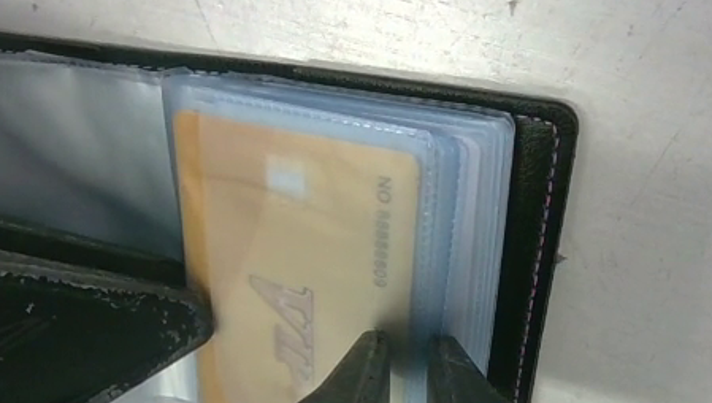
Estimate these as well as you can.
[INFO] estimated depth of pixel x=146, y=222 (meters): 0.170
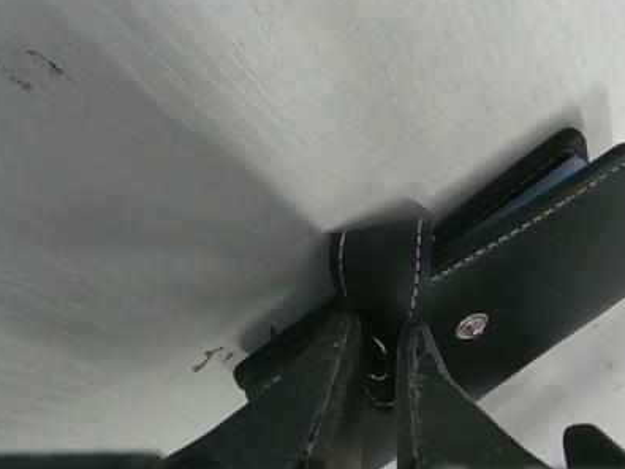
[INFO] estimated depth of pixel x=105, y=10 (meters): 0.096
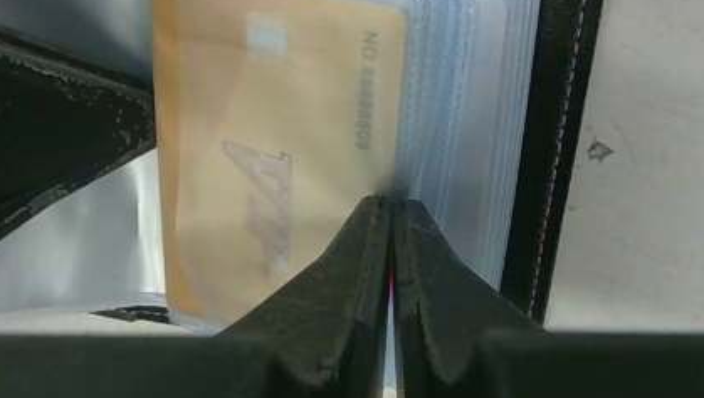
[INFO] estimated depth of pixel x=19, y=49 (meters): 0.138
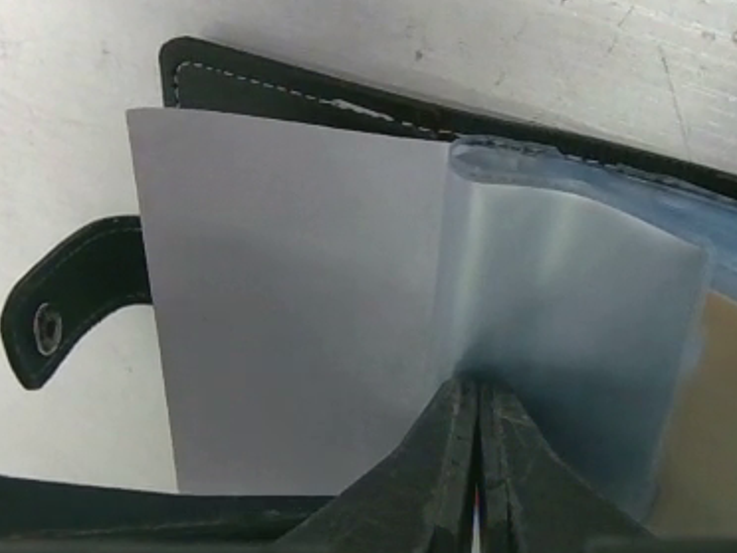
[INFO] estimated depth of pixel x=290, y=458 (meters): 0.191
